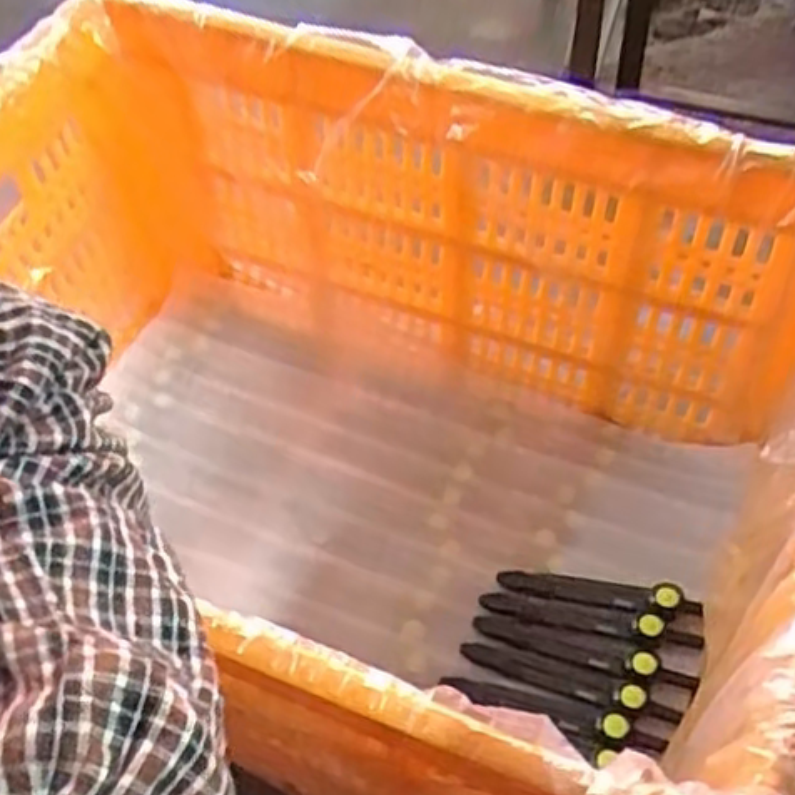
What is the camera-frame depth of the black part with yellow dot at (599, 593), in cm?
61.6
